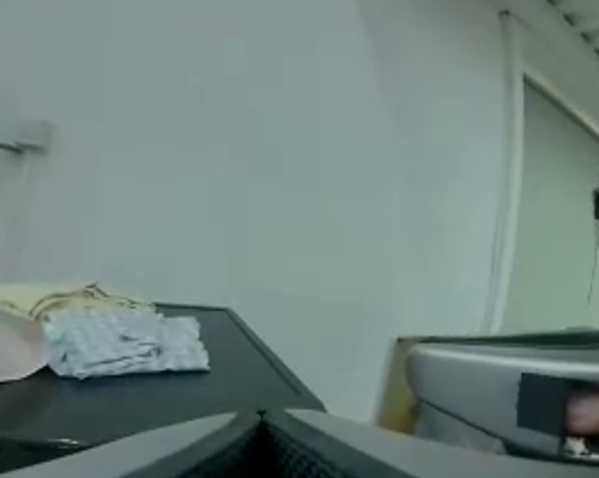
**Question:** Please tell me the depth of point (517, 76) as seen from the camera. Report lengths in centimeters. Number only.
**Answer:** 166.9

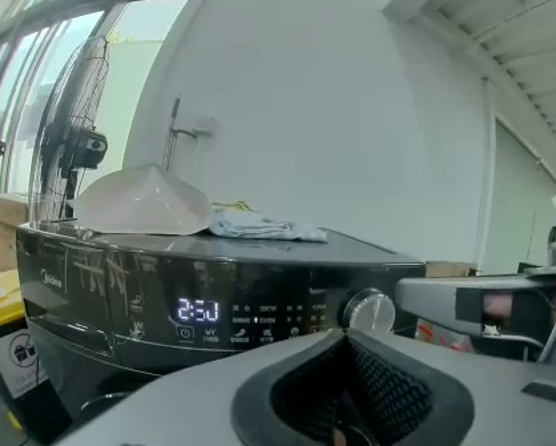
**Question:** Please tell me the depth of point (511, 236) as seen from the camera. Report lengths in centimeters. Number only.
**Answer:** 130.1

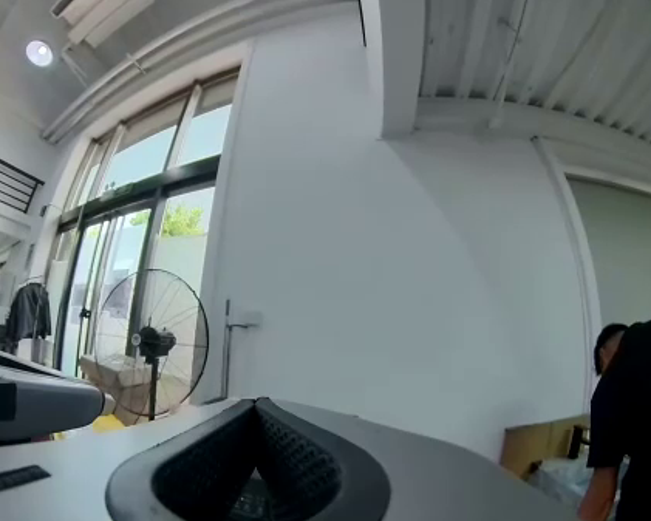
**Question:** Please tell me the depth of point (421, 254) as seen from the camera. Report lengths in centimeters. Number only.
**Answer:** 122.2

